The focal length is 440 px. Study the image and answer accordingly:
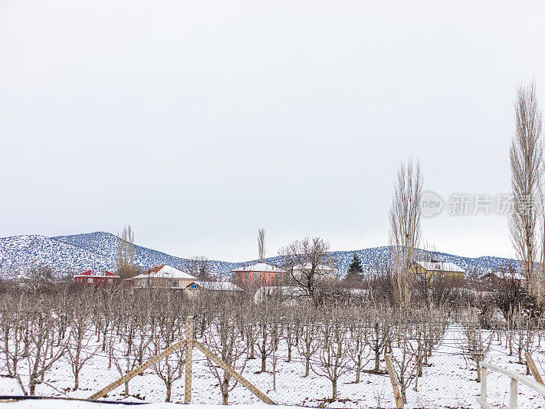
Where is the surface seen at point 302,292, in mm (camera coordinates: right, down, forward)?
(1889, 5561, 27380)

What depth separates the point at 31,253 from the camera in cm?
5900

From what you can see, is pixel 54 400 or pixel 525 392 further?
pixel 525 392

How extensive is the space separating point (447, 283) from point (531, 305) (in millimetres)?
19257

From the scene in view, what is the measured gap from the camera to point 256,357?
14.7 meters

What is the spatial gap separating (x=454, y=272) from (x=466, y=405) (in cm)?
3999

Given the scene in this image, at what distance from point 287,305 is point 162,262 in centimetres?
4488

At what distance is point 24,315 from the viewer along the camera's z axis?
1143cm

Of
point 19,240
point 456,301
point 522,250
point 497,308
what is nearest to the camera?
point 522,250

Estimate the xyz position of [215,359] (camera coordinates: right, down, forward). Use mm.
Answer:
(-786, 2123, 5986)

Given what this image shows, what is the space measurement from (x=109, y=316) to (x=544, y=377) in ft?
48.4

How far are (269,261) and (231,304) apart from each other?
116ft

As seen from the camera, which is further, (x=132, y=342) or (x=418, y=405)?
(x=132, y=342)

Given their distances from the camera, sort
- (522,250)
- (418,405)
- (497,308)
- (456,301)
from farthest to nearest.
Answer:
(456,301), (497,308), (522,250), (418,405)

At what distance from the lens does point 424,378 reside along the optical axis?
1183 centimetres

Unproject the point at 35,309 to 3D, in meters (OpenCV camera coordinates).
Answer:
(-6.12, 2.72, 11.43)

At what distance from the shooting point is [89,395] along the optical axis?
34.1 feet

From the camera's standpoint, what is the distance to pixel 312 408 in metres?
4.97

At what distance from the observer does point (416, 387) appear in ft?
35.0

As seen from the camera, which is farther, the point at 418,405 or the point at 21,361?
the point at 21,361

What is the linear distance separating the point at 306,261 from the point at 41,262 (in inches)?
1359

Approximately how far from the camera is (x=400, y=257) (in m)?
20.6

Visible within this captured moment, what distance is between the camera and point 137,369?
6.01 m
